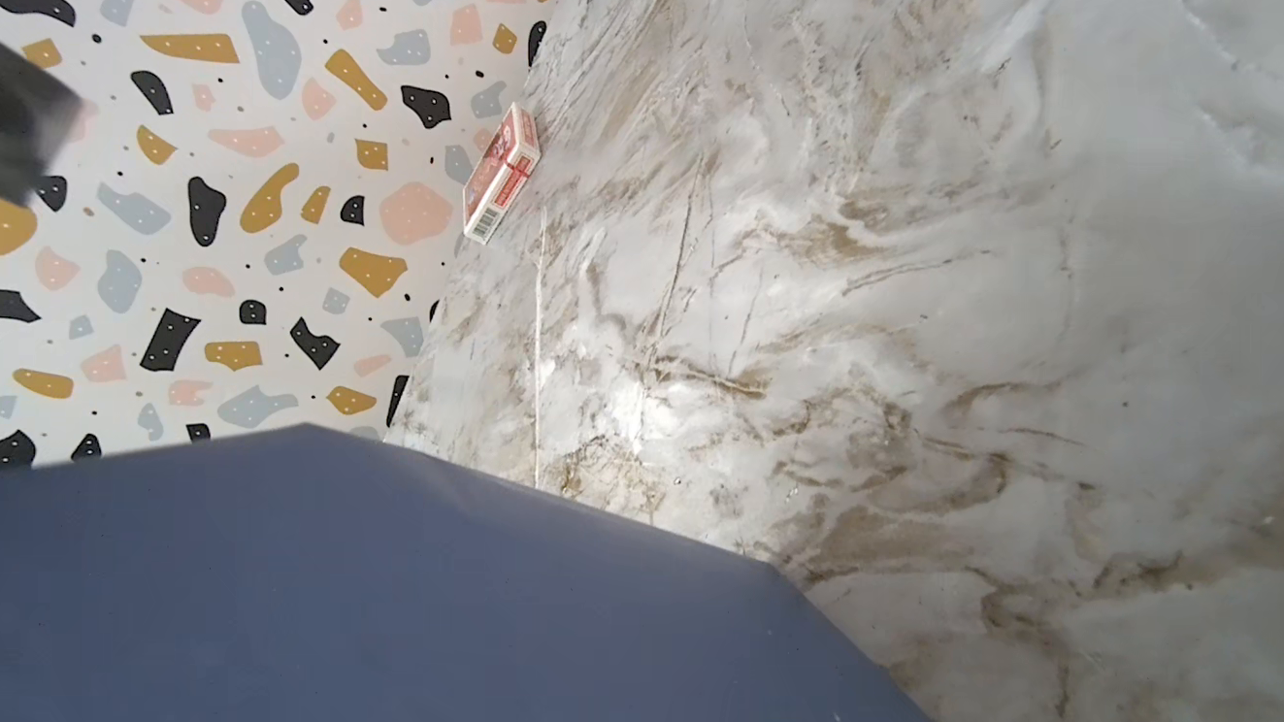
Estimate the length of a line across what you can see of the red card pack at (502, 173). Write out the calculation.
Physical size ≈ 10.2 cm
Opposite edges: (467, 238), (532, 118)
Size in pixels = √((532 − 467)² + (238 − 118)²) = 136 px
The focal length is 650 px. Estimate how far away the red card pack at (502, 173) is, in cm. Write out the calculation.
Depth = focal length × physical size / size in pixels = 650 × 10.2 / 136 = 48.7 cm
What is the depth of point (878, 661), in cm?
18.7
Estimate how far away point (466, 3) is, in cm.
59.0
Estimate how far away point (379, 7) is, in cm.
55.8
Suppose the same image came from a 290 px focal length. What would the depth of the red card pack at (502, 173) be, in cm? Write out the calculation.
Depth = focal length × physical size / size in pixels = 290 × 10.2 / 136 = 21.8 cm
